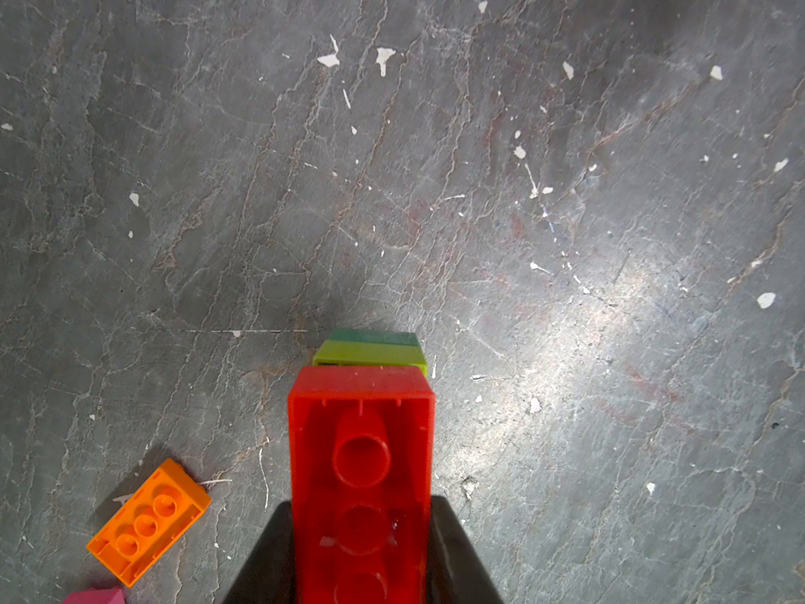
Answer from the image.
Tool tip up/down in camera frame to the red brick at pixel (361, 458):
up
